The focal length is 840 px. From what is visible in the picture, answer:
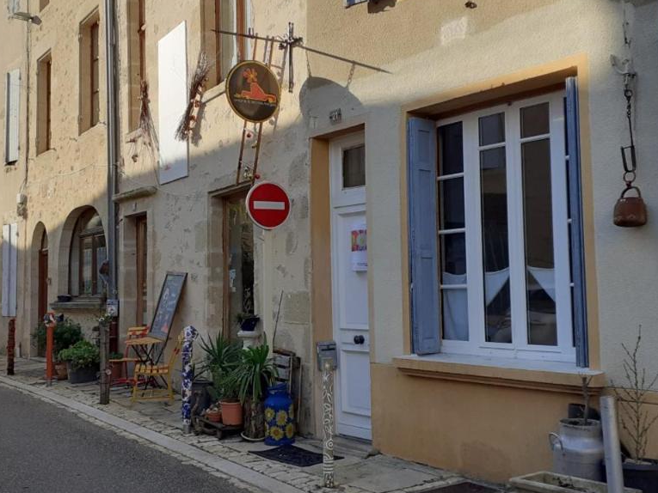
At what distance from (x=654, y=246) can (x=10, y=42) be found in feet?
50.9

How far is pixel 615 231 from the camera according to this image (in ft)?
16.9

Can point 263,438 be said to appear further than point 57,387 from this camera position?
No

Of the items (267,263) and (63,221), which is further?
(63,221)

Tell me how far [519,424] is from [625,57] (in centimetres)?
242

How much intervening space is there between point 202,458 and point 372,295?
1928 mm

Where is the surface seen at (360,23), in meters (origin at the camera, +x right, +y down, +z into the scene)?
(0.27, -1.91, 7.15)

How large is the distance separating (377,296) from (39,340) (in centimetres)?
941

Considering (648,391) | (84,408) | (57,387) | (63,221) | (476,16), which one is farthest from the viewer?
(63,221)

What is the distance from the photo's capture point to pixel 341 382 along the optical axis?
25.0 ft

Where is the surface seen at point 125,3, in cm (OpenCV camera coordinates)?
(-311, -373, 1255)

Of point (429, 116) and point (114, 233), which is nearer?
point (429, 116)

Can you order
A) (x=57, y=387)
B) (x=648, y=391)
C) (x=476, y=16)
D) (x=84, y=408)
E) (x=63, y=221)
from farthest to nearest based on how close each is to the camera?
(x=63, y=221)
(x=57, y=387)
(x=84, y=408)
(x=476, y=16)
(x=648, y=391)

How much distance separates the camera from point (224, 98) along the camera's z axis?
9581 mm

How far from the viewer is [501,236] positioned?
620 cm

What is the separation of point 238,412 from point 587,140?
4023mm

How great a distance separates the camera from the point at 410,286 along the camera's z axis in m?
6.55

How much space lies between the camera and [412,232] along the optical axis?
6.53m

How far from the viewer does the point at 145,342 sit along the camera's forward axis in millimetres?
10273

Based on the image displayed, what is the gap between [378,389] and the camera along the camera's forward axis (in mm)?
6875

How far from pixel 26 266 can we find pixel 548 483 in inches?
517

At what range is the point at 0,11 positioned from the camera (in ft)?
58.7

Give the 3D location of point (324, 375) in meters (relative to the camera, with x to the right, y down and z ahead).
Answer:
(-0.03, 0.91, 5.93)
